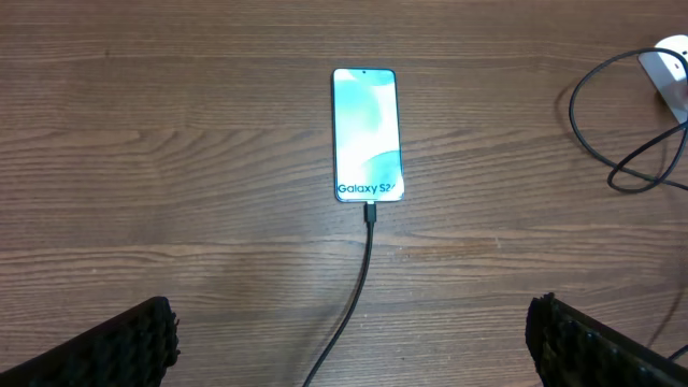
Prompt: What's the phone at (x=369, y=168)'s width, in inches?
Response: 2.9in

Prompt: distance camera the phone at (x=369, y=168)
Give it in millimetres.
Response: 388mm

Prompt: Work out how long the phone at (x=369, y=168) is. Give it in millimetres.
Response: 156mm

